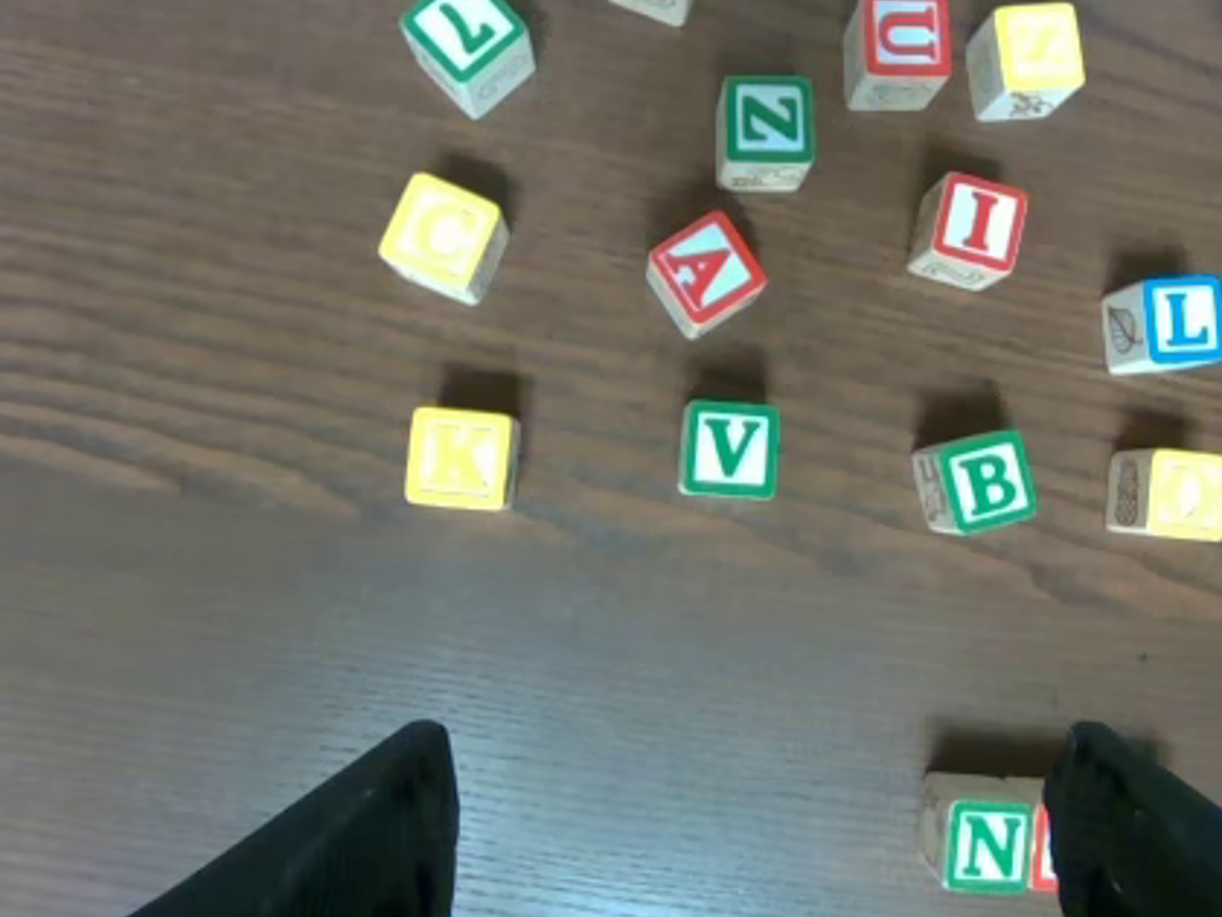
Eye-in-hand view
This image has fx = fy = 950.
**If this image were projected onto a thin translucent screen, which side of the green-faced cube at (769,106) would the wooden block at (967,228) seem to be on, right or left, to someone standing beside the projector?**
right

**From the camera's view, which side of the wooden block at (967,228) faces away from the green-faced cube at (769,106), left or right, so a sideways reach there won't hit the green-faced cube at (769,106)?**
right

